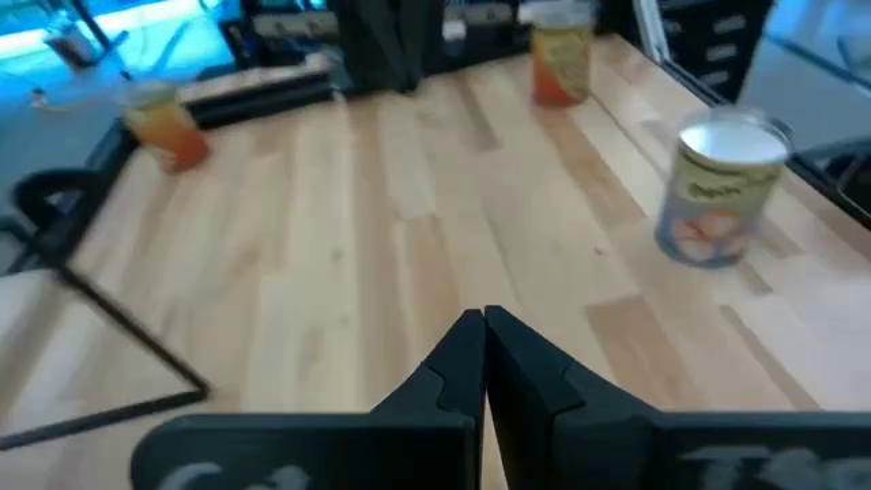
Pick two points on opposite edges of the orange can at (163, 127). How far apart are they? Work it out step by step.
Physical size ~ 6.5 cm
Edge pixels: (140, 141), (188, 112)
Size in the image = sqrt((188 - 140)**2 + (141 - 112)**2) = 56 px
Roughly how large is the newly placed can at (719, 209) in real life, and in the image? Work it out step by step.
Physical size ~ 11.5 cm
Edge pixels: (706, 266), (742, 109)
Size in the image = sqrt((742 - 706)**2 + (266 - 109)**2) = 161 px
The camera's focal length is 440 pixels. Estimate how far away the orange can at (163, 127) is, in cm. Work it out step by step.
Distance = focal length * physical size / size in the image = 440 * 6.5 / 56 = 51.1 cm
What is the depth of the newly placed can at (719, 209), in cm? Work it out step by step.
Distance = focal length * physical size / size in the image = 440 * 11.5 / 161 = 31.4 cm
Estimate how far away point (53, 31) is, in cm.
313.8
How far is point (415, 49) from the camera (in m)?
0.250
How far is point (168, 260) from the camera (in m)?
0.450
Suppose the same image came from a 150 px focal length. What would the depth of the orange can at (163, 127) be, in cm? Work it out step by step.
Distance = focal length * physical size / size in the image = 150 * 6.5 / 56 = 17.4 cm
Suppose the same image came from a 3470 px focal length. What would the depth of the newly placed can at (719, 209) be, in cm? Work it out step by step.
Distance = focal length * physical size / size in the image = 3470 * 11.5 / 161 = 247.9 cm
